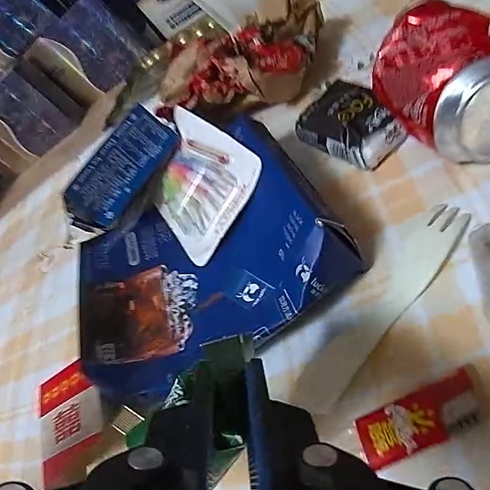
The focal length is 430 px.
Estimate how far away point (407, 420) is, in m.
0.140
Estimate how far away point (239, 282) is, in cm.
21.4
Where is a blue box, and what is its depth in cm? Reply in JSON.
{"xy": [150, 305], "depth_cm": 23.7}
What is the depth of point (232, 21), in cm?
45.5
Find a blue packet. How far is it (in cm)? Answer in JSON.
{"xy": [139, 148], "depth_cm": 28.0}
